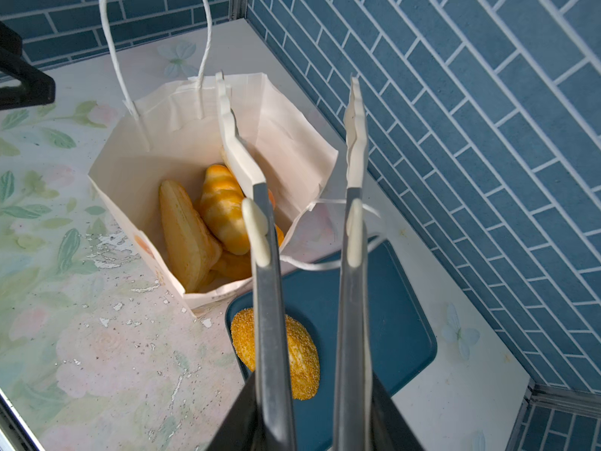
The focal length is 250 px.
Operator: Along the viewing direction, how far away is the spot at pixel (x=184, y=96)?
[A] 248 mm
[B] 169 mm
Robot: A
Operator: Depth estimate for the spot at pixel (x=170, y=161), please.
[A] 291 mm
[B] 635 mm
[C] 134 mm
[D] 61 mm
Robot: A
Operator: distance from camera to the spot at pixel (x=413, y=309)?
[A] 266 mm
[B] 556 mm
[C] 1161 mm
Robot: B
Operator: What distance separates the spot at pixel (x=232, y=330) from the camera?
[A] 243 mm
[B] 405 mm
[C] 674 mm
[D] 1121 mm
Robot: B
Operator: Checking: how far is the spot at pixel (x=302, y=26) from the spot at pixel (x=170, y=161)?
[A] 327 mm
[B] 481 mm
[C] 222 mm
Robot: B
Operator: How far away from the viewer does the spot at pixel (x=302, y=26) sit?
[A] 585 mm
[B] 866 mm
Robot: A
